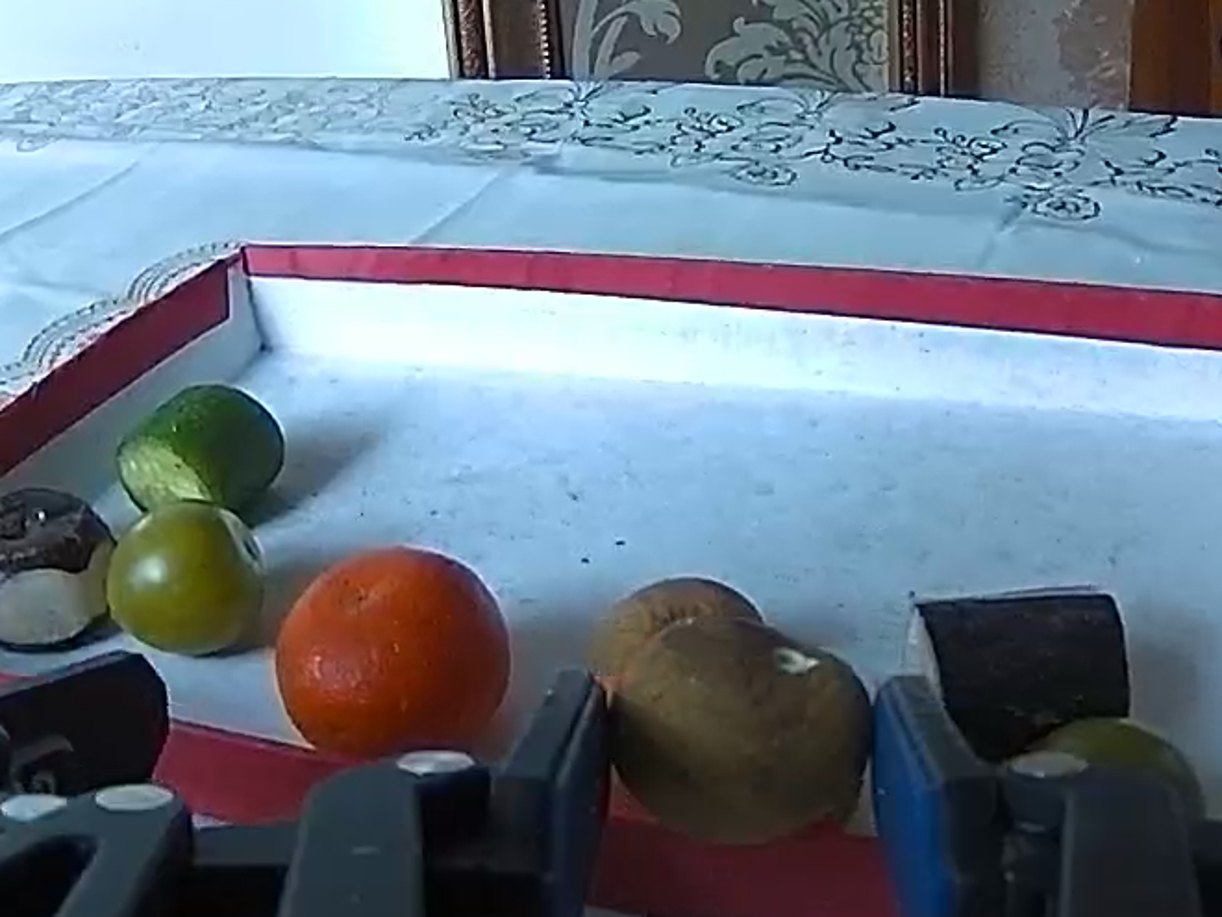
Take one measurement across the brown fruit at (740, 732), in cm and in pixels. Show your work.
Real size ≈ 2.4 cm
Endpoints: (740, 619), (740, 841)
Size in pixels = 841 - 619 = 222 px
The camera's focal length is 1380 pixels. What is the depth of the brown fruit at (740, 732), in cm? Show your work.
Depth = focal length · real size / size in pixels = 1380 · 2.4 / 222 = 14.9 cm
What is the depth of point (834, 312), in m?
0.363
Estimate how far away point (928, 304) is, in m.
0.357
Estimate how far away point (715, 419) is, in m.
0.361
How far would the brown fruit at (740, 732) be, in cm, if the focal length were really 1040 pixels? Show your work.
Depth = focal length · real size / size in pixels = 1040 · 2.4 / 222 = 11.2 cm
